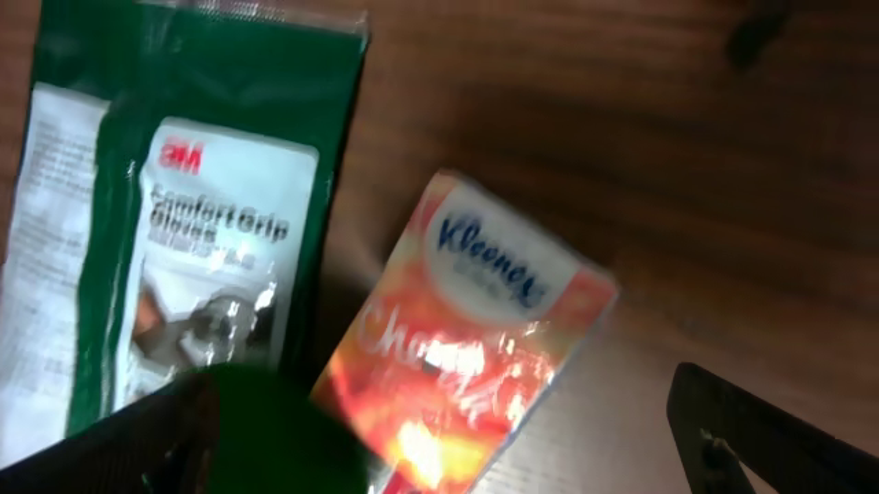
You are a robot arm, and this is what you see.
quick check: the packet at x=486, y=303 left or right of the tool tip right
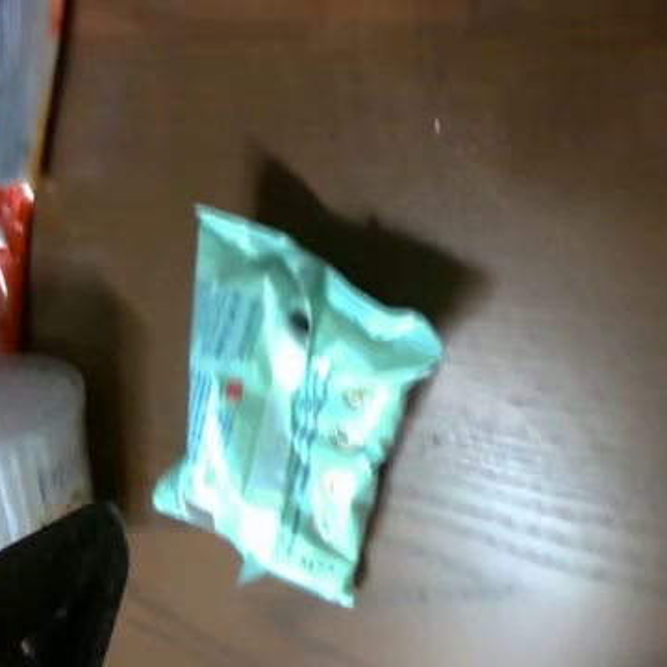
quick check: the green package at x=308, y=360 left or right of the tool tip left
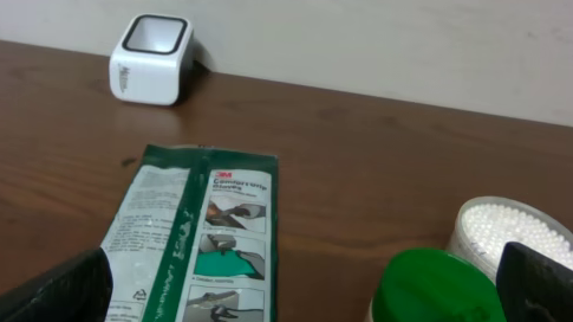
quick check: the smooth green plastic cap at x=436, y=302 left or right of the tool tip right
